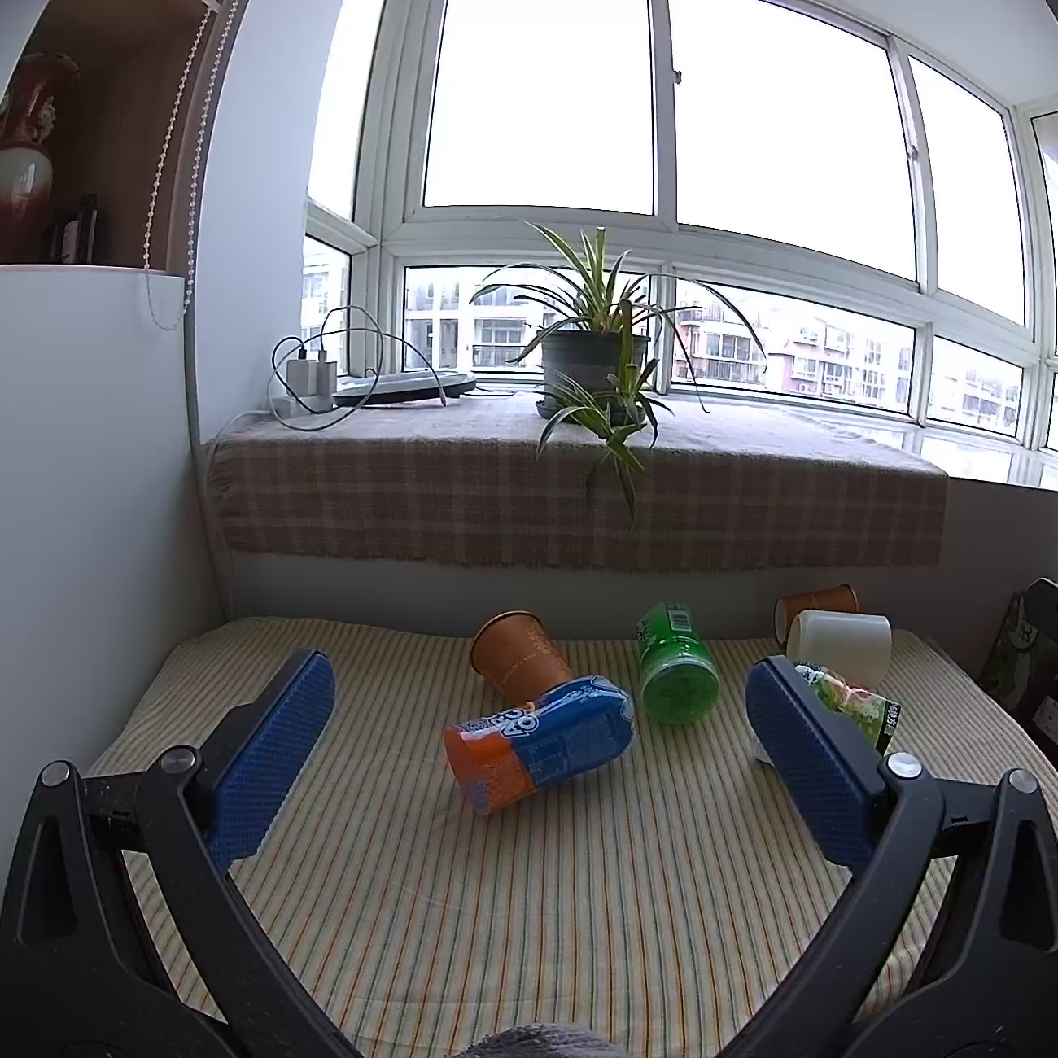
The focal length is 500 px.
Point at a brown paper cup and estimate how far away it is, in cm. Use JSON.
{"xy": [513, 652], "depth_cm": 38.4}
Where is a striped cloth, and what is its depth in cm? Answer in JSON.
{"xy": [640, 902], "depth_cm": 22.6}
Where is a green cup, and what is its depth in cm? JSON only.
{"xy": [680, 677], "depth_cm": 36.6}
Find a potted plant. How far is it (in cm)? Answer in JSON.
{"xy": [599, 328], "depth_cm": 58.6}
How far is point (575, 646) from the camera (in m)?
0.49
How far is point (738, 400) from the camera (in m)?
1.20
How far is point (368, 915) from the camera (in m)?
0.21
